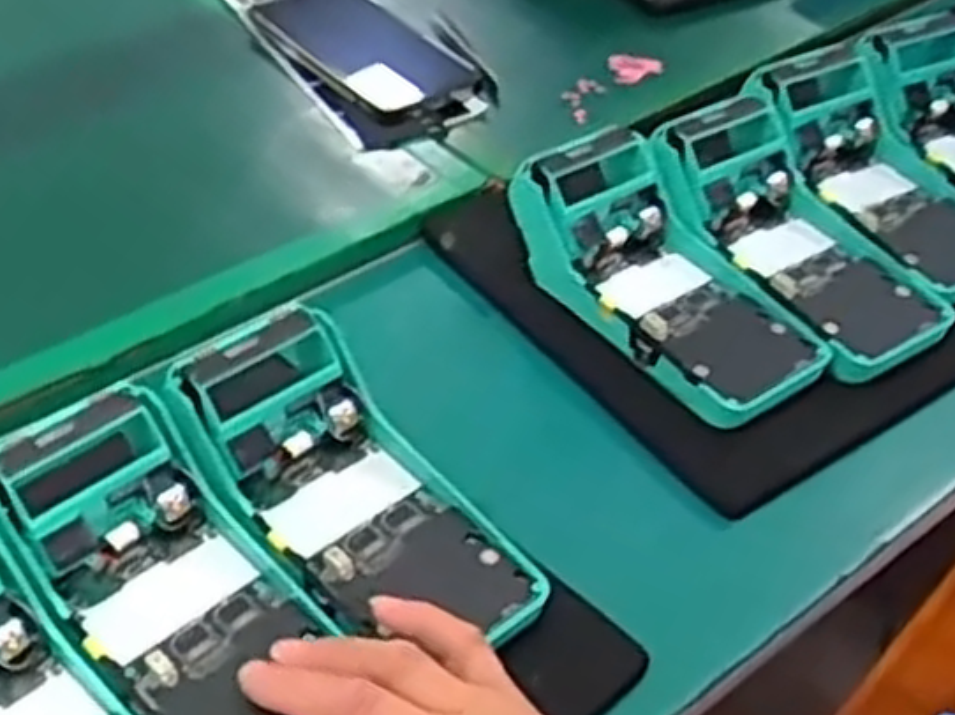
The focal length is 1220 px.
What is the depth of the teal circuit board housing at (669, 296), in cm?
61.4
